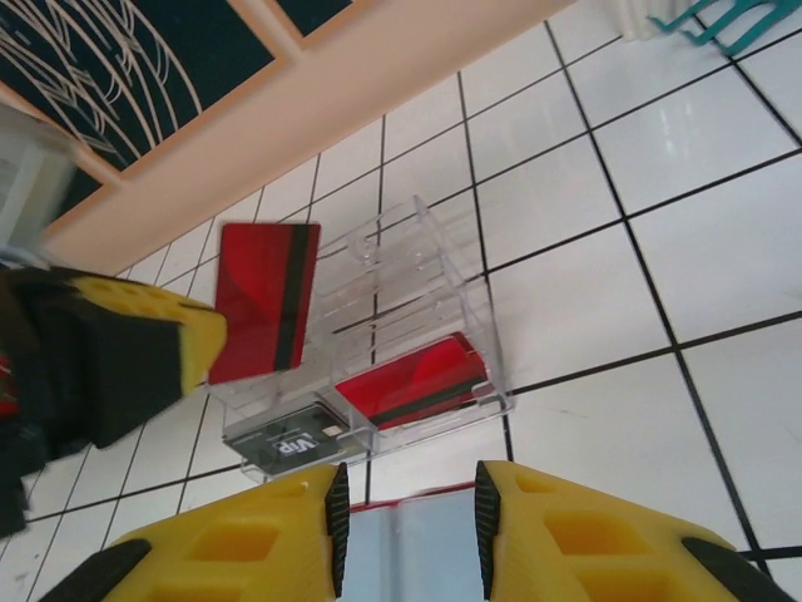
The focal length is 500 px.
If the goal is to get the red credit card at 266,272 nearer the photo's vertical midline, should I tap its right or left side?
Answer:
left
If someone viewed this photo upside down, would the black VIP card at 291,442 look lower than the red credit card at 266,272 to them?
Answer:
no
